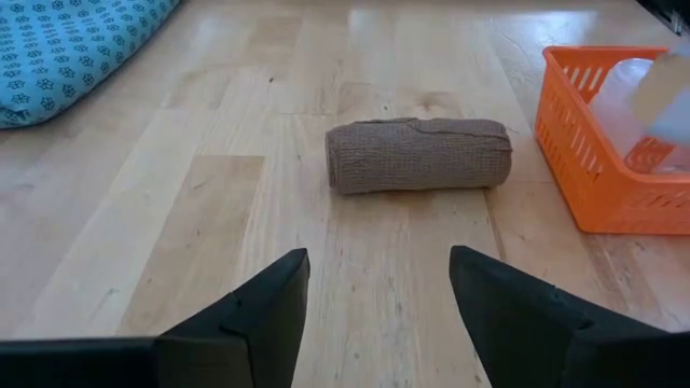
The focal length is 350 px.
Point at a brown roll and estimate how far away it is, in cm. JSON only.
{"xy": [419, 153], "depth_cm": 19.4}
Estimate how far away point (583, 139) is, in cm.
18.2
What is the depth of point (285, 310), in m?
0.078
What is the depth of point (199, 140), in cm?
24.9
